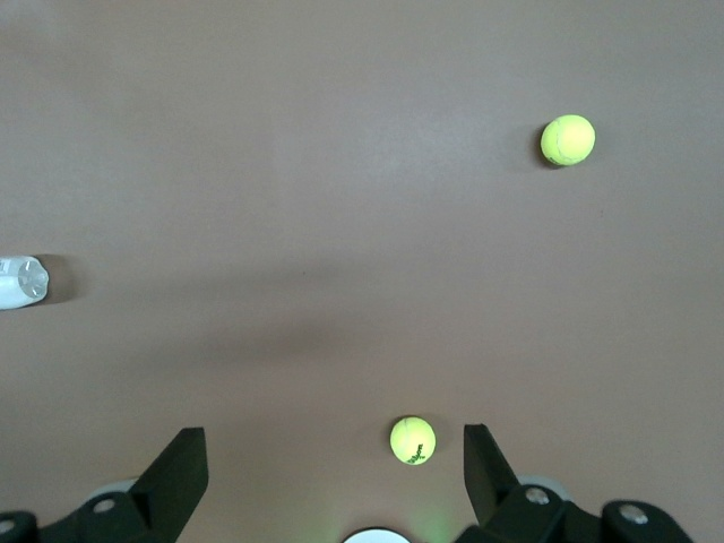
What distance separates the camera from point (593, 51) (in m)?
0.60

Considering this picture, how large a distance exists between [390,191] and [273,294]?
0.23m

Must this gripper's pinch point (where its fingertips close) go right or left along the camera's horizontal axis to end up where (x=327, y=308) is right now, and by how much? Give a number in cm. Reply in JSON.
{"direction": "left", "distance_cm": 4.6}

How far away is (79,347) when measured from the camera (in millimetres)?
678

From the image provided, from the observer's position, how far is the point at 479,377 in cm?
68.7

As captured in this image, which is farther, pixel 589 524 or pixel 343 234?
pixel 343 234

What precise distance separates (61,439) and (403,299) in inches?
23.59

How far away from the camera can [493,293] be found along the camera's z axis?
0.66m

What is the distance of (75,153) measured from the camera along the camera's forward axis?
0.62 meters

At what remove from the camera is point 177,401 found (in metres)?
0.69

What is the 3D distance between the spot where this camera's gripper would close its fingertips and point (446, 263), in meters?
0.51

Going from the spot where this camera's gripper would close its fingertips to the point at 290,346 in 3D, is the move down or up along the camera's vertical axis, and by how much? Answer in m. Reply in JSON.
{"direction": "down", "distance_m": 0.054}

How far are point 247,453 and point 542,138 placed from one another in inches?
25.94

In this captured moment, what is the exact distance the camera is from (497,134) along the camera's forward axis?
0.62 m

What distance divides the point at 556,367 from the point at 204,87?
0.67 metres

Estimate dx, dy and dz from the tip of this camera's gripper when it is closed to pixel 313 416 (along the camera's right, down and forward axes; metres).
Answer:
(-0.071, 0.170, 0.535)

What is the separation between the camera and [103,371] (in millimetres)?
685

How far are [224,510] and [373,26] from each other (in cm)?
78.9

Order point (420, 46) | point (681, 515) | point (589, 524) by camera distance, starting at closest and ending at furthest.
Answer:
point (589, 524)
point (420, 46)
point (681, 515)

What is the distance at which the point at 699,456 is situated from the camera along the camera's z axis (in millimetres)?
712

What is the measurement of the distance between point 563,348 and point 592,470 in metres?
0.22

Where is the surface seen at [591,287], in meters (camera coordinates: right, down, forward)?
(0.344, 0.022, 0.662)

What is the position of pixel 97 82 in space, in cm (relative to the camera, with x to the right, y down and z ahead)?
(-37.4, -26.8, 60.7)

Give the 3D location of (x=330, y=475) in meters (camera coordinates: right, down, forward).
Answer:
(-0.056, 0.334, 0.718)

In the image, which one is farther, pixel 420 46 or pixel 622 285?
pixel 622 285

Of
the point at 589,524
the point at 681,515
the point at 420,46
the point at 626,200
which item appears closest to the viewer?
the point at 589,524

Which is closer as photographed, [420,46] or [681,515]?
[420,46]
